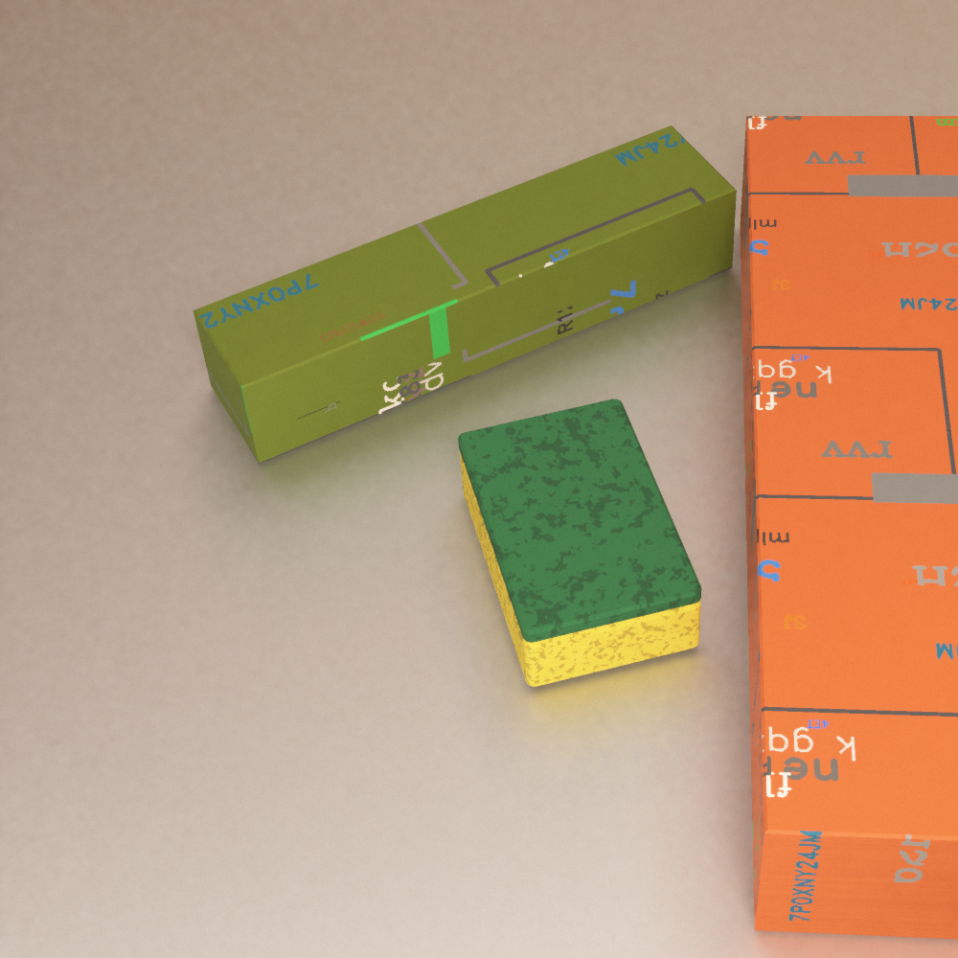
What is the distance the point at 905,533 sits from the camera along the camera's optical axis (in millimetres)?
547

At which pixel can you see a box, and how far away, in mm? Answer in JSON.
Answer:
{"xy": [466, 291], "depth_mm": 650}

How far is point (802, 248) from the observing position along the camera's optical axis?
633 millimetres

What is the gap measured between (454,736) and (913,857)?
0.151m

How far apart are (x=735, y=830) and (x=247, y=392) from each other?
21.9cm

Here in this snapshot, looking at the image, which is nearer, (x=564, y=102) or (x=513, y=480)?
(x=513, y=480)

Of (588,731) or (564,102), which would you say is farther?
(564,102)

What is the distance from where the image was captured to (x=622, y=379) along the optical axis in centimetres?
67.2

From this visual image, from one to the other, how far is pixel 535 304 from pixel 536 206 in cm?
3.8

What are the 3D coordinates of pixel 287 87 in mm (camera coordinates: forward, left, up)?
(802, 83, 169)

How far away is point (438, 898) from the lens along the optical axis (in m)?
0.537

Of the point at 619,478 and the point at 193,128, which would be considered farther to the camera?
the point at 193,128

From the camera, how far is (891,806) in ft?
1.596

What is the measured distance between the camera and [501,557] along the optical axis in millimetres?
582

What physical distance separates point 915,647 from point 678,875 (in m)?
0.095

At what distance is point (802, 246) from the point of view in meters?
0.633

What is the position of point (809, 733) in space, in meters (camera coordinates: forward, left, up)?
(0.503, -0.090, -0.069)

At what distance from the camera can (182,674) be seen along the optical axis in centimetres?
59.6
